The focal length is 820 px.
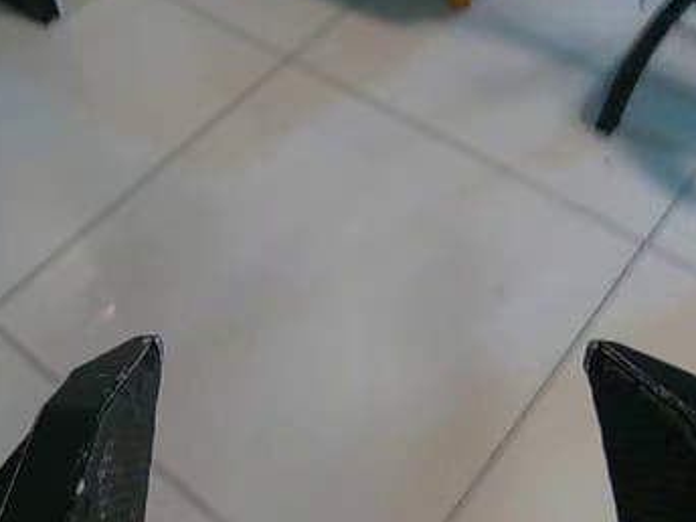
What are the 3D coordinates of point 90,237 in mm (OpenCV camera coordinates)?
(-314, -29, 986)

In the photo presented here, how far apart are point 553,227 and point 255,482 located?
0.466m

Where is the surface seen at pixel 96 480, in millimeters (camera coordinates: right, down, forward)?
(-25, 22, 81)

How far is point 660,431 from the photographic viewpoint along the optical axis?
9.1cm

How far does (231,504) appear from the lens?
814 mm

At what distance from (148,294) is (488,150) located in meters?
0.472

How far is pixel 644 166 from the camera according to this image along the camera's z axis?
1062 mm

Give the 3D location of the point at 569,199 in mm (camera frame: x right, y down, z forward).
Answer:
(274, -77, 1029)

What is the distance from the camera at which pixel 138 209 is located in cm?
101.2

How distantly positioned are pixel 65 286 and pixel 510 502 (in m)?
0.547

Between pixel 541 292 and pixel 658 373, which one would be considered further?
pixel 541 292

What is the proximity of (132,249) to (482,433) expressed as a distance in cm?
45.8

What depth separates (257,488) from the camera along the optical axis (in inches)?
32.42

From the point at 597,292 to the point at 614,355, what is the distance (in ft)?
2.882

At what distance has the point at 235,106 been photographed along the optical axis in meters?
1.127

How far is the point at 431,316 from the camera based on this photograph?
0.929 meters

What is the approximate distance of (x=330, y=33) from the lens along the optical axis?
4.000ft

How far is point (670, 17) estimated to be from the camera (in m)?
1.023

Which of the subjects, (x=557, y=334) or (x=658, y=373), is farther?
(x=557, y=334)

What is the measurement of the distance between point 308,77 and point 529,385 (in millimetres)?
541
